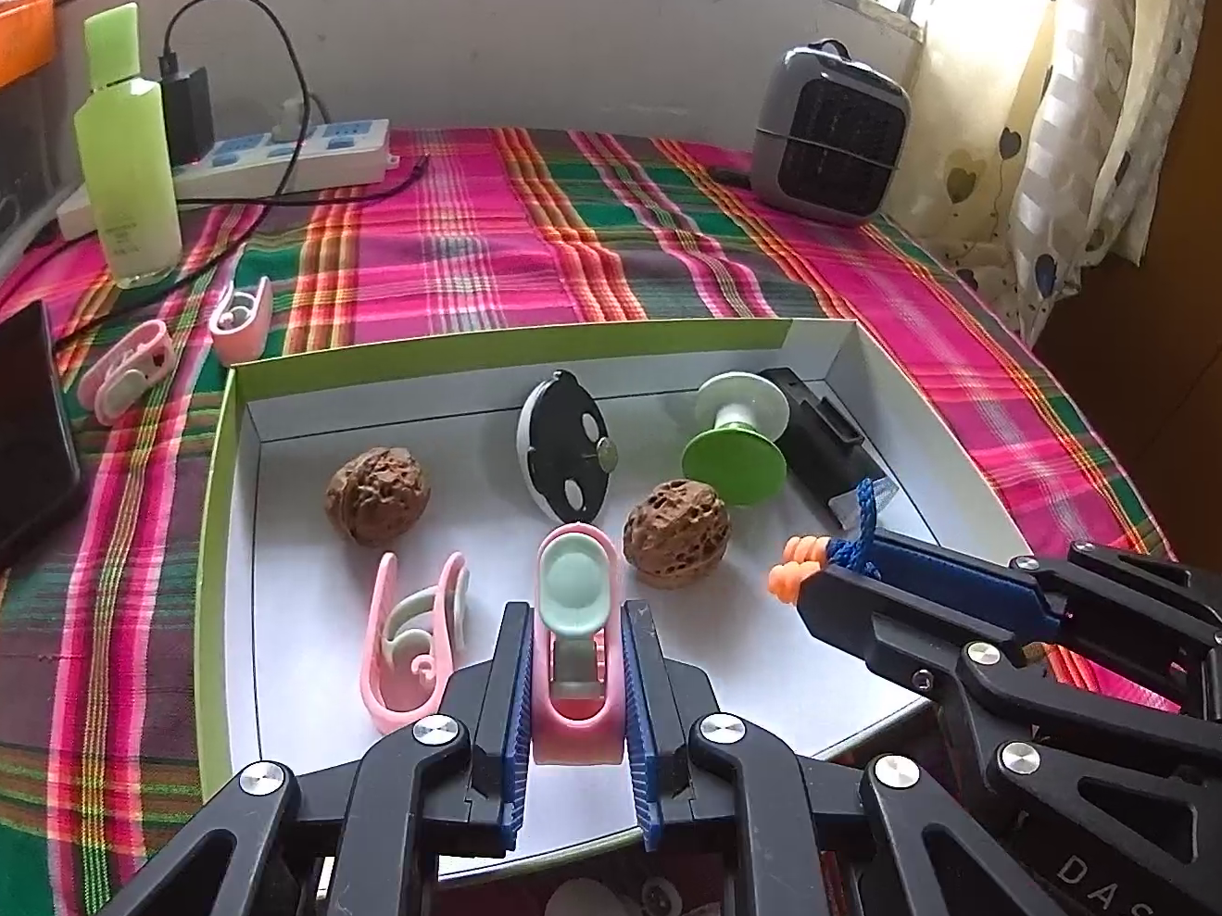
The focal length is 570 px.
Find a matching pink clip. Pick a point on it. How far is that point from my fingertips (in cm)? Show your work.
Where the fingertips would meet: pixel (573, 622), depth: about 13.1 cm
Matching pink clip: pixel (576, 582), depth: about 11.4 cm
Forward = object depth - fingertip depth = 11.4 - 13.1 = -1.7 cm
Right of the fingertips: about 0.1 cm
Down from the fingertips: about -1.3 cm
Straight-line distance = sqrt(forward^2 + right^2 + down^2) = sqrt((-1.7)^2 + 0.1^2 + (-1.3)^2) = 2.1 cm
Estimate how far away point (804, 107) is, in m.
0.31
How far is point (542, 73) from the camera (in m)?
0.45
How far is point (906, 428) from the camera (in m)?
0.20
